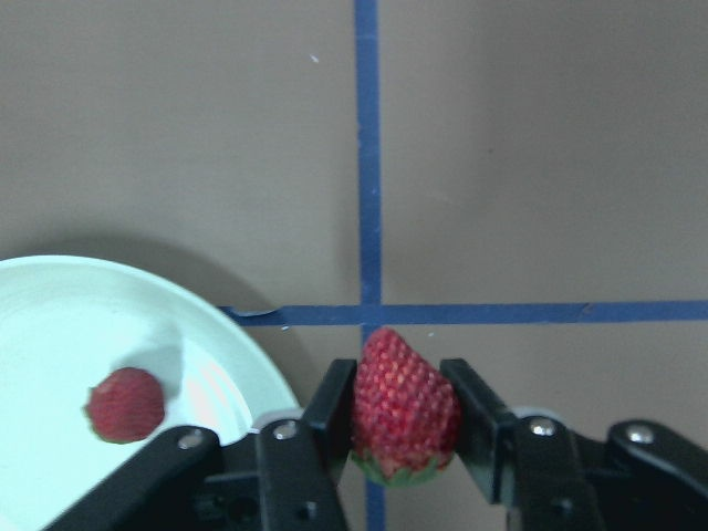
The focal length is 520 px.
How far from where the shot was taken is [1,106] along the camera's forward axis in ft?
0.717

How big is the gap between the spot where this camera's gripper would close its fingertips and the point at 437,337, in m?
0.087

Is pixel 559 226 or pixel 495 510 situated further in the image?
pixel 495 510

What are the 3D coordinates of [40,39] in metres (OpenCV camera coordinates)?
(-0.134, -0.093, 0.214)

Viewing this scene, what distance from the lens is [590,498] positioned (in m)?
0.082

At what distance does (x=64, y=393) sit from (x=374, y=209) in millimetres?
167

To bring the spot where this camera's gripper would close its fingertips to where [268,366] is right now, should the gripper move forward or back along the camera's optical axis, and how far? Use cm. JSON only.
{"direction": "forward", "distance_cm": 6.6}

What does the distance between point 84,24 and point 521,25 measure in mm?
182

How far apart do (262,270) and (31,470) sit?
149 mm

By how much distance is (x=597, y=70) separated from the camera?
0.220 meters

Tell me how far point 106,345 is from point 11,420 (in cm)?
6.1

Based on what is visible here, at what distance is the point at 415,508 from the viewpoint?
26.0 centimetres

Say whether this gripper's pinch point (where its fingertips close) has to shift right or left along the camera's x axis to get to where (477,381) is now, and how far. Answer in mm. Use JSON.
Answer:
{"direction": "right", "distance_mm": 19}

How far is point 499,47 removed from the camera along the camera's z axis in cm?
21.8

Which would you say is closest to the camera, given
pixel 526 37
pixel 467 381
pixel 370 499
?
pixel 467 381

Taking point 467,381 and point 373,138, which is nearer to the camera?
point 467,381

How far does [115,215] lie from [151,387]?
78 mm

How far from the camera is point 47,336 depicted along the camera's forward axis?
23.3 cm

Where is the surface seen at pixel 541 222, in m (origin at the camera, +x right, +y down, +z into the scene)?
(0.080, -0.018, 0.233)

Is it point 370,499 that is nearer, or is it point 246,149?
point 246,149

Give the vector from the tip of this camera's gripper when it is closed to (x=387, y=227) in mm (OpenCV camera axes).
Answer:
(0, -55, 73)

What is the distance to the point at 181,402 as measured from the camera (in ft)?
0.791

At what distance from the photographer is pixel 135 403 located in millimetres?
218

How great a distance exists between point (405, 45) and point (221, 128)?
86 millimetres

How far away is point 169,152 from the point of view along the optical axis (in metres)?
0.224

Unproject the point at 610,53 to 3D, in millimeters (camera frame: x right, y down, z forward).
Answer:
(105, -89, 219)

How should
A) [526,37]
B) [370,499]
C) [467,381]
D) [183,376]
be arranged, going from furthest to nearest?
[370,499]
[183,376]
[526,37]
[467,381]
